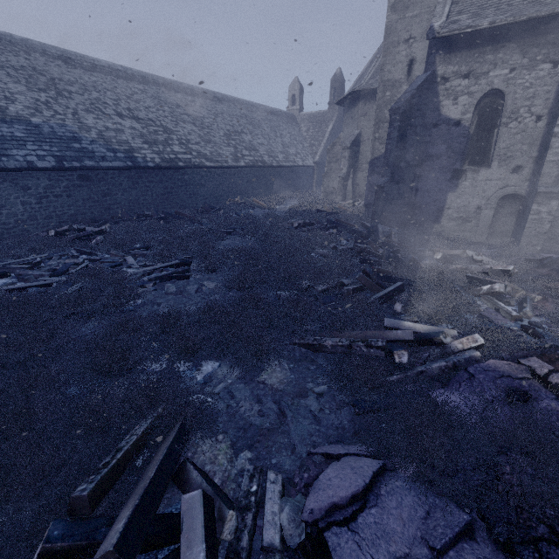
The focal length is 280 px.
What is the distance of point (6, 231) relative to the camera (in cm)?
1086

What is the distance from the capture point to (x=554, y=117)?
895 cm

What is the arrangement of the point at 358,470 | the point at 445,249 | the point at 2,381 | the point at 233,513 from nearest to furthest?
the point at 233,513
the point at 358,470
the point at 2,381
the point at 445,249

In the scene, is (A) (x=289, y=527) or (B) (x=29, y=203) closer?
(A) (x=289, y=527)

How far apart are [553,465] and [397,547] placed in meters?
1.81

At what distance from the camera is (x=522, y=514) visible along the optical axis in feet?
7.42

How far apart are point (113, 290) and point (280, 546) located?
5.81 m

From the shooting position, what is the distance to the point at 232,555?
2.18 meters

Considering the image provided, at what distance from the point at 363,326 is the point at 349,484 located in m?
2.78

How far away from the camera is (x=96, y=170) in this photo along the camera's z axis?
1307cm

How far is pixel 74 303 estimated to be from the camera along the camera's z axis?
5727 millimetres

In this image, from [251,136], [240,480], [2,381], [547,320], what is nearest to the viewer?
[240,480]

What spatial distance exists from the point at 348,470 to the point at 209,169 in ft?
63.0

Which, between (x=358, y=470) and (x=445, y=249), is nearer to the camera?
(x=358, y=470)

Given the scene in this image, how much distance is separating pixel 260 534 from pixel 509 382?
3.27m

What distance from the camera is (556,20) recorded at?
8641mm

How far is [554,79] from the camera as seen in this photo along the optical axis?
905 centimetres

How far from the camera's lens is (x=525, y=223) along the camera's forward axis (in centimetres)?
956

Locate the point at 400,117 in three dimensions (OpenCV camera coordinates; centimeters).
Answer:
(465, -623, 1074)

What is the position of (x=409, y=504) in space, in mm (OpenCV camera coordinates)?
(1127, 1954, 2428)

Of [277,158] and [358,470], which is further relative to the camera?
[277,158]

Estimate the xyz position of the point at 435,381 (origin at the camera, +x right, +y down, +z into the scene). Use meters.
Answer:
(2.09, 1.37, 3.75)

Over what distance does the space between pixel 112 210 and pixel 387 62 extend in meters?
15.1
